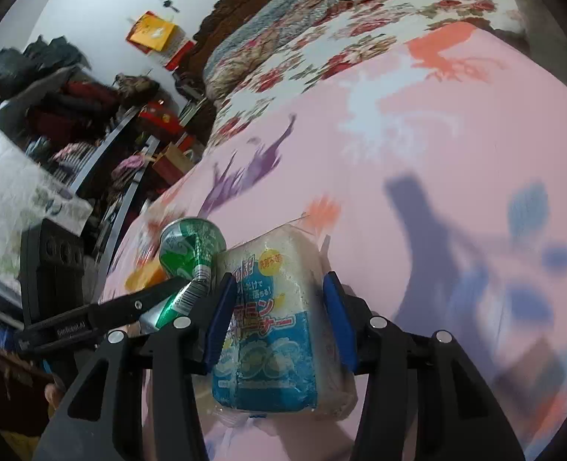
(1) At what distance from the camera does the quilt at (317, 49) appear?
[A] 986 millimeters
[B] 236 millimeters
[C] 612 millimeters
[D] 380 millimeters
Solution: [C]
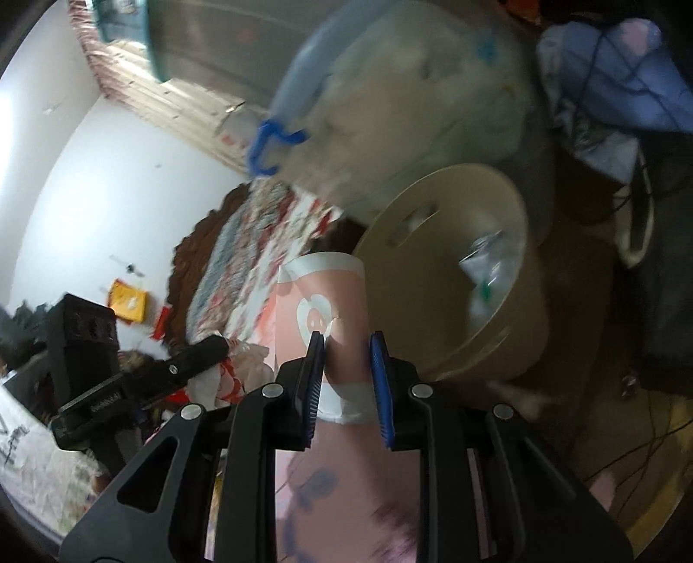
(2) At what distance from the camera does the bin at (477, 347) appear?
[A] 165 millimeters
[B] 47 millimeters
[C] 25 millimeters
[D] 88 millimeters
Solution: [A]
